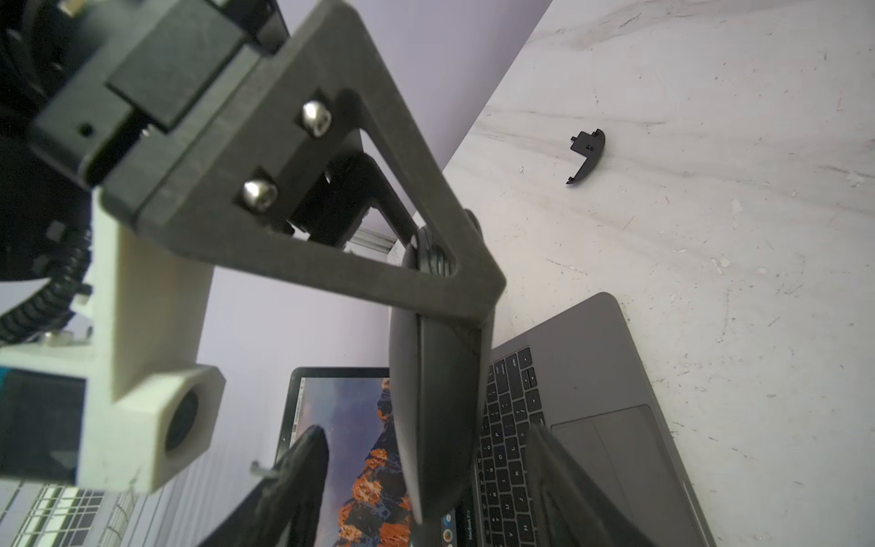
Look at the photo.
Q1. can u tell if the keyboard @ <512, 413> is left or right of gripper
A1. right

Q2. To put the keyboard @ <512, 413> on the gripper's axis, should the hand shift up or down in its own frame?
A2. down

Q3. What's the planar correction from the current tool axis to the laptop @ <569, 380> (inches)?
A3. right by 4.7 in and down by 4.4 in

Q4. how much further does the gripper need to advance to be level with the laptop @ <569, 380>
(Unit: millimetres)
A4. 134 mm

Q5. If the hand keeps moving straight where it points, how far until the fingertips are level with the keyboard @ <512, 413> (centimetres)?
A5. 15.3 cm

